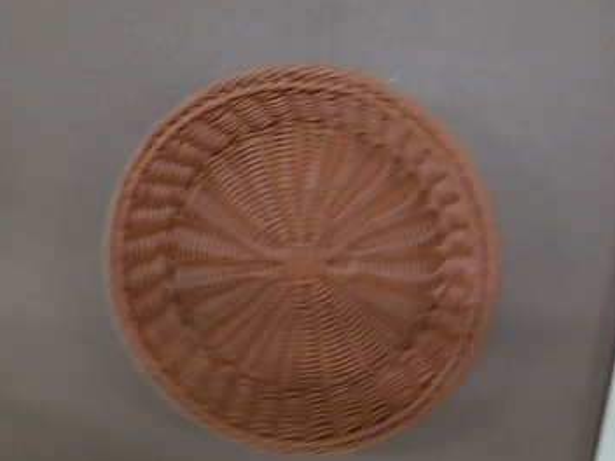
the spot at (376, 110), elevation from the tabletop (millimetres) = 50
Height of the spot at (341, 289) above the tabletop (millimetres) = 15
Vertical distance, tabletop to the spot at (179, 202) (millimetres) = 18
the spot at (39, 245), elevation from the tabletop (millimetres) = 0
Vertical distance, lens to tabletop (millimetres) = 549
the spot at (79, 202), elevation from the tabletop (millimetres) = 0
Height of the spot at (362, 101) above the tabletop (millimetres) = 52
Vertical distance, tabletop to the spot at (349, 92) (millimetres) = 60
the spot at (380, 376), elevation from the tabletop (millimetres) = 20
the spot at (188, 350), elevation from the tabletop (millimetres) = 25
